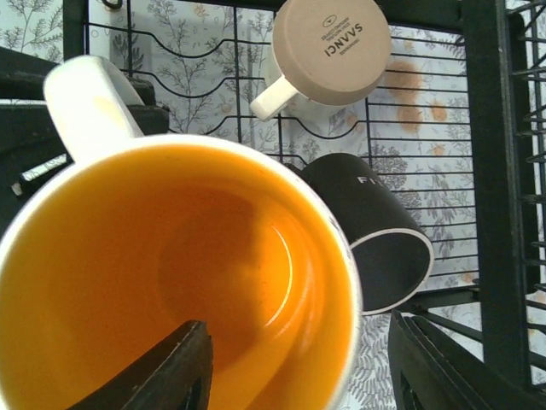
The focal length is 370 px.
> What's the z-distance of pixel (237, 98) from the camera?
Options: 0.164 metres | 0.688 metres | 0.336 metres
0.336 metres
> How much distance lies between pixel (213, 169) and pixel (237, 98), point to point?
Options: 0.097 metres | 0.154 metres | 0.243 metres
0.243 metres
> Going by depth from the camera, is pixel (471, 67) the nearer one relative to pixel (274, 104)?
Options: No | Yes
Yes
